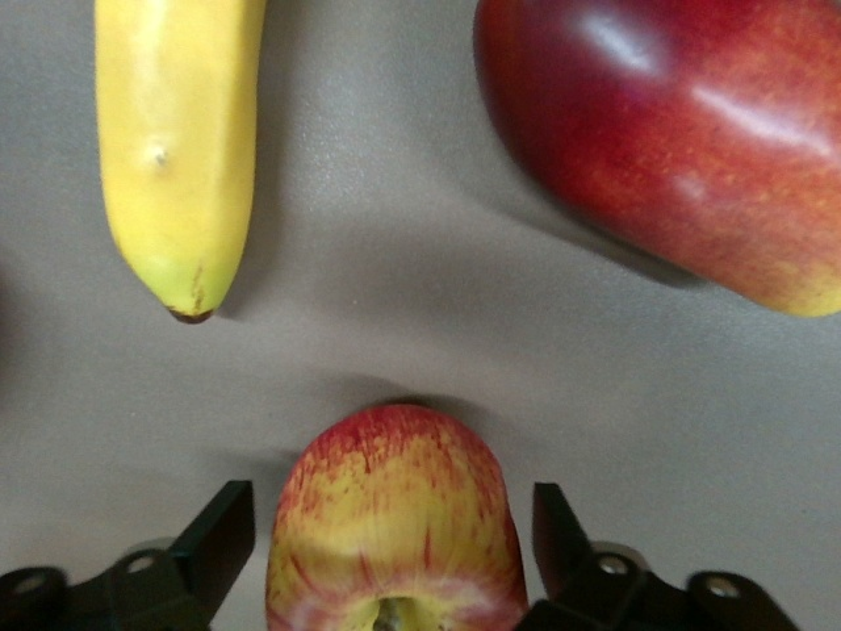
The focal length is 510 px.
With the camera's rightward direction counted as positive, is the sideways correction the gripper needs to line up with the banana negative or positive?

negative

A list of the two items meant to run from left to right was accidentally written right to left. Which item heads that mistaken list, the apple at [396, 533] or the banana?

the apple

